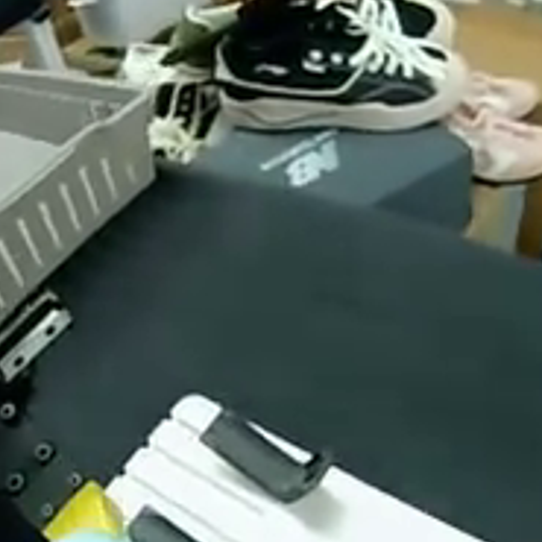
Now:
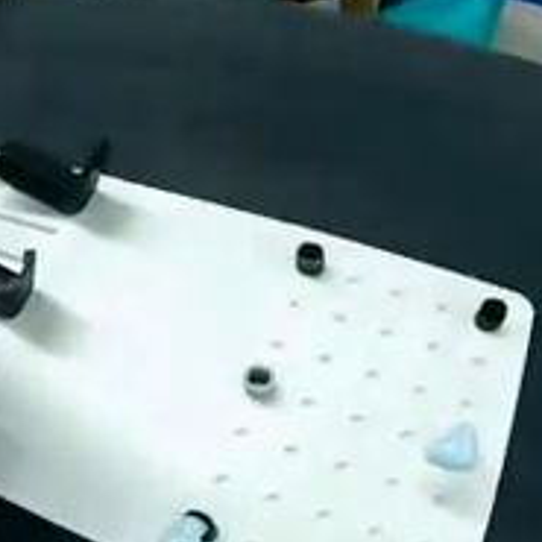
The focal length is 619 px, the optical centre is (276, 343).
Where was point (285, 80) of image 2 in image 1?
[502, 360]
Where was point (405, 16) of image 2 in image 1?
out of view
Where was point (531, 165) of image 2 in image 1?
out of view
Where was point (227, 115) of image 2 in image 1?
[443, 399]
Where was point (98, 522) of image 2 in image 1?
out of view
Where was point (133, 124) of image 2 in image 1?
[346, 392]
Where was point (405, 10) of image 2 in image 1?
out of view
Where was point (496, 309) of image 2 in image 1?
out of view
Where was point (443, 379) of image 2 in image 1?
out of view
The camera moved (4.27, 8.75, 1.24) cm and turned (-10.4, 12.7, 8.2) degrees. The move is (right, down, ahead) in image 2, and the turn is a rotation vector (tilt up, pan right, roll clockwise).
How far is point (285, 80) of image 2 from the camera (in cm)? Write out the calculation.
Same point in image 1: (502, 360)
Lens distortion: too large to triangulate
Depth by eye ≈ 33.7 cm
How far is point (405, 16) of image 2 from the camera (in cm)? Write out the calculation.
Same point in image 1: out of view, so can't triangulate
Depth by eye ≈ 105.8 cm
